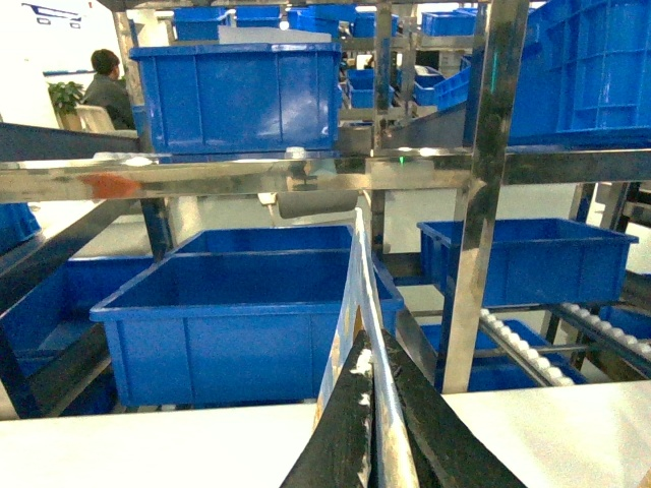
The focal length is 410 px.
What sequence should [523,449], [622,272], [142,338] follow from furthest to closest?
1. [622,272]
2. [142,338]
3. [523,449]

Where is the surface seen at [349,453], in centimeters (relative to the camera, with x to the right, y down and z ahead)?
(0.2, 3.1, 6.3)

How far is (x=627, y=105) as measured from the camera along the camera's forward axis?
432mm

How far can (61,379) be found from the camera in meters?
0.712

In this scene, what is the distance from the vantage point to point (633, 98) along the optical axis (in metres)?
0.435

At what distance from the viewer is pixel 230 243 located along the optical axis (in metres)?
1.209

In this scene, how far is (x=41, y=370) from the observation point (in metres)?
0.663

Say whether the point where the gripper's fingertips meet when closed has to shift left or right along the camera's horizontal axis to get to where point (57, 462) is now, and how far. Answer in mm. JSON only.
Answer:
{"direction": "left", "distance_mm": 354}

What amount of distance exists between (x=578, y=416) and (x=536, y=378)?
0.678 feet

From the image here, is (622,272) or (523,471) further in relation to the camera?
(622,272)

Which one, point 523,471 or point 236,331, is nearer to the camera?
point 523,471

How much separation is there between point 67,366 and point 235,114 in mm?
544

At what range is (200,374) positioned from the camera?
2.069ft

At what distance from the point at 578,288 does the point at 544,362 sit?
0.360 m

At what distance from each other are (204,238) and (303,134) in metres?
0.590

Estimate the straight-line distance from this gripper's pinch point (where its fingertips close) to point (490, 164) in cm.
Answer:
40.1

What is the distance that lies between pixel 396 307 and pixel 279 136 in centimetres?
35.4

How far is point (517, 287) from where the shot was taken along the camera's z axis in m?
1.007

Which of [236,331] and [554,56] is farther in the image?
[236,331]

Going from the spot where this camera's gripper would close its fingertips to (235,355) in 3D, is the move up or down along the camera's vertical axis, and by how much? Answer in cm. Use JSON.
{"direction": "down", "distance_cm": 13.5}

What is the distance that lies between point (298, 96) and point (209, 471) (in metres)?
0.574

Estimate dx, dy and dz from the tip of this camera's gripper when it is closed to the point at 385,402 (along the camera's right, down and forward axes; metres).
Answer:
(0.000, 0.005, -0.024)

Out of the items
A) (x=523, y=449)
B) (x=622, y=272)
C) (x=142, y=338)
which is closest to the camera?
(x=523, y=449)

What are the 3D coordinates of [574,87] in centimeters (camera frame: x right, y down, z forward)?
(26.7, -18.6, 45.8)

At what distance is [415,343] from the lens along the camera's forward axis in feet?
2.611

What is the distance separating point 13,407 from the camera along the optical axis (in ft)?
1.841

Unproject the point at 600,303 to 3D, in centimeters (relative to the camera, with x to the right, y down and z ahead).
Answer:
(70.2, 13.6, 108.6)
